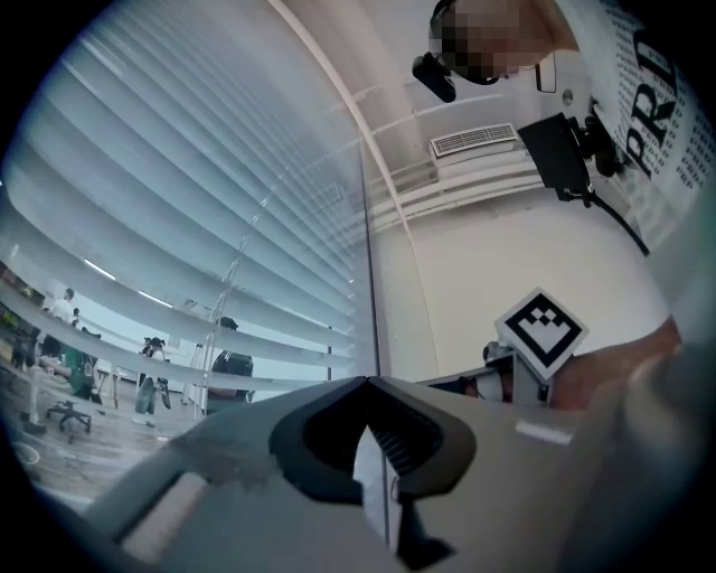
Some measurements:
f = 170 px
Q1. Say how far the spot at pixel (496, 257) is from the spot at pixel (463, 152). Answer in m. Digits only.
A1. 1.14

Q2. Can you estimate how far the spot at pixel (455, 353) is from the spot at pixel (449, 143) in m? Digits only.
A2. 1.97

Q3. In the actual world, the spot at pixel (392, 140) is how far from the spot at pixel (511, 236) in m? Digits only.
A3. 1.79

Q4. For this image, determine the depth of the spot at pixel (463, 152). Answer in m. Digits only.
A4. 1.29

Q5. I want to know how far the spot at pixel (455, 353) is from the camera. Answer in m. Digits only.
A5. 1.28

